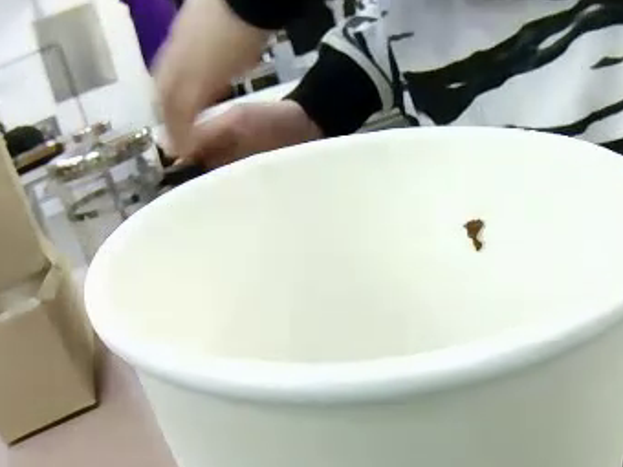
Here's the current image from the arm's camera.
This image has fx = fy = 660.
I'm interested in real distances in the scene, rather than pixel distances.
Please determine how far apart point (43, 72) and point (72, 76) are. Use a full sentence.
In the real scene, point (43, 72) and point (72, 76) are separated by 0.9 ft, point to point.

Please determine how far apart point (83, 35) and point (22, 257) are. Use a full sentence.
In the real scene, point (83, 35) and point (22, 257) are separated by 18.0 ft, point to point.

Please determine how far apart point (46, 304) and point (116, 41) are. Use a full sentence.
In the real scene, point (46, 304) and point (116, 41) are separated by 18.3 ft, point to point.

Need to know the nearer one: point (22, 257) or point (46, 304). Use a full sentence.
Comparing point (22, 257) and point (46, 304), the smaller distance from the camera belongs to point (46, 304).

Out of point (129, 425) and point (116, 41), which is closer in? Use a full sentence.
Point (129, 425) and point (116, 41) differ in depth, and the closer of them is point (129, 425).

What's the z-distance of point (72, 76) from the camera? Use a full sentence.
Relative to the camera, point (72, 76) sits at a depth of 17.8 ft.

